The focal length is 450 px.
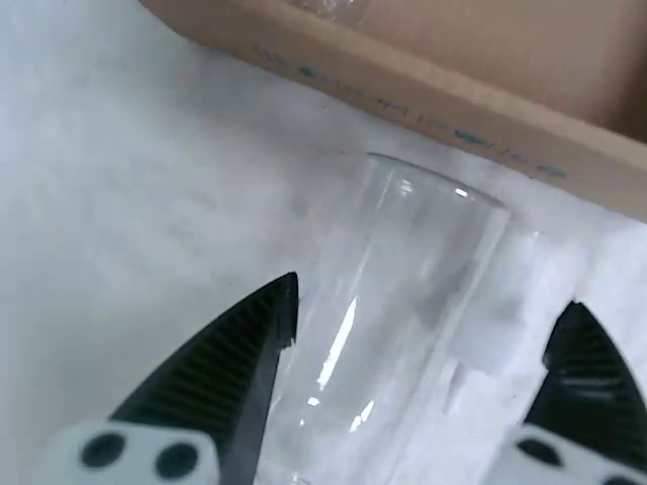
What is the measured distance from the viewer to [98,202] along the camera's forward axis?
157mm

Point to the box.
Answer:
[425, 101]

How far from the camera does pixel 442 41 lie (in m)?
0.15

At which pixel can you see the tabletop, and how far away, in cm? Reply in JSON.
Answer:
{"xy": [122, 202], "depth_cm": 15.6}

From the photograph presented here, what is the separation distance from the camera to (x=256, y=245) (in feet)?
0.50

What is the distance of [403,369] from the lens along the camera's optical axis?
0.502ft

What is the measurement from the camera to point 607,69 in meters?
0.14

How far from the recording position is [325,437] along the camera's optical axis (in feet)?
0.52

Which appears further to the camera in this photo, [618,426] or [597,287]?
[597,287]

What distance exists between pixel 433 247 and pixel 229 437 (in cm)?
9.2

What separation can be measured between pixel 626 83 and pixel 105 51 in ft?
0.56

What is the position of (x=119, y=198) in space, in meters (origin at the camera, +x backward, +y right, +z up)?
(-0.156, -0.073, 0.015)

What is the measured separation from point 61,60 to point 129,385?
114 millimetres

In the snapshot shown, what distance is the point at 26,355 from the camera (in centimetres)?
16.1

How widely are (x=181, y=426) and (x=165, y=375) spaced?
0.01 meters

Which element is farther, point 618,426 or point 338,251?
point 338,251

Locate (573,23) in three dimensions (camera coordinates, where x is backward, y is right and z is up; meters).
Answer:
(-0.145, 0.076, 0.070)

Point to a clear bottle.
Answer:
[420,227]

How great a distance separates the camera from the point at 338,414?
0.16m

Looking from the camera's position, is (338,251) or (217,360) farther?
(338,251)
